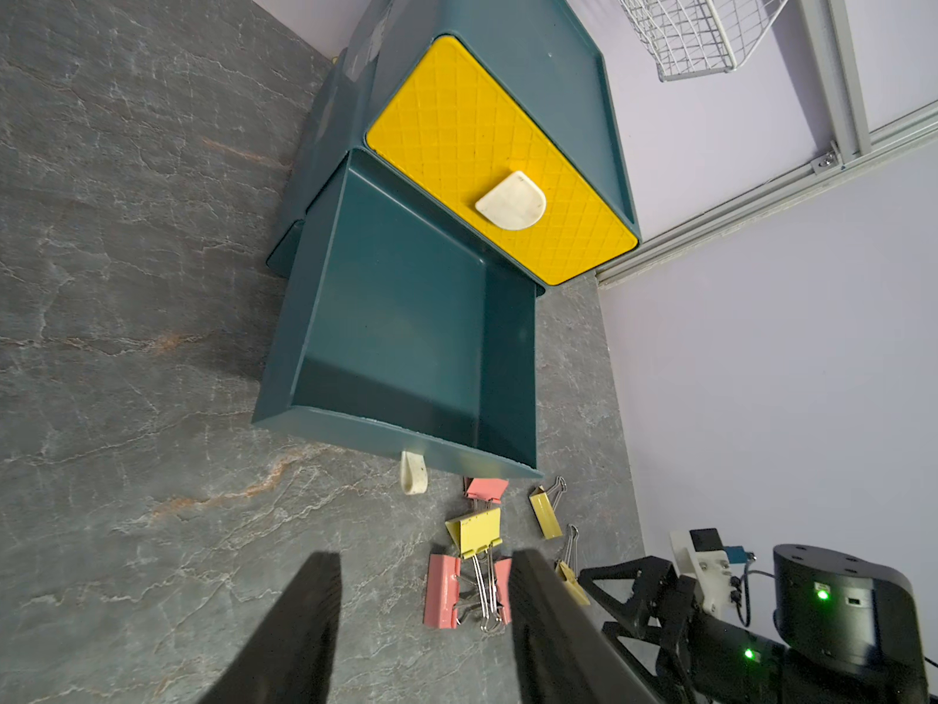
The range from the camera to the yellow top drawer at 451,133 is 8.4 inches.
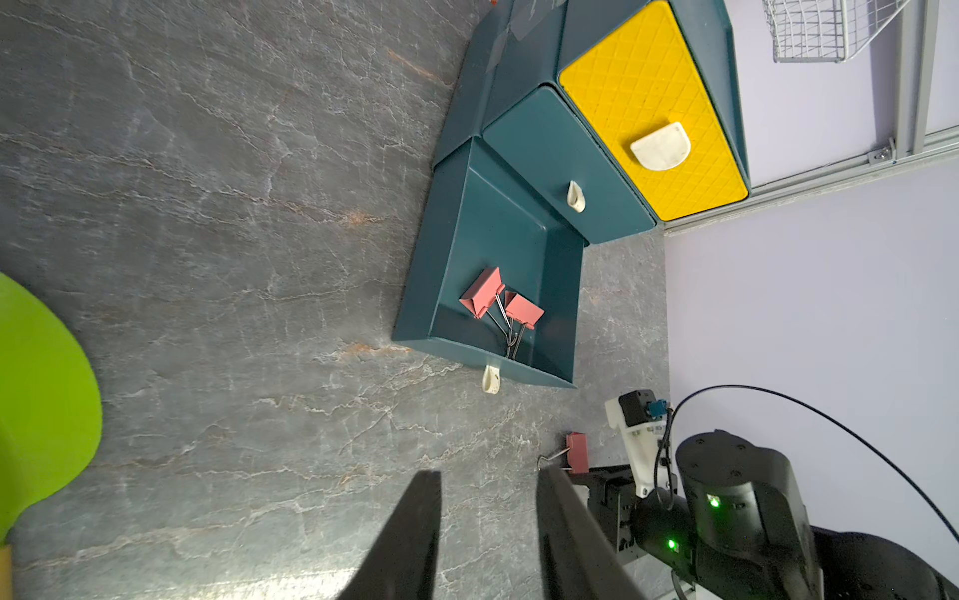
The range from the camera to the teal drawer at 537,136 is 10.6 inches.
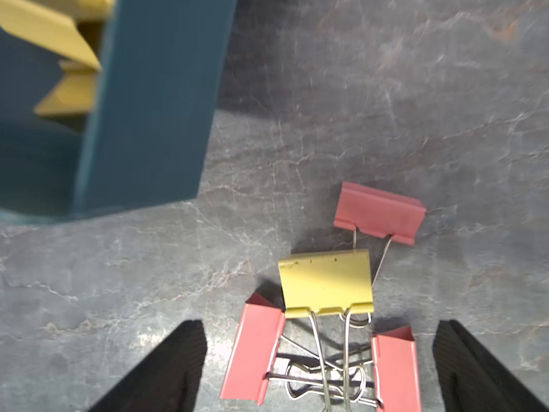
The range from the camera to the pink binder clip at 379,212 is 6.9 inches.
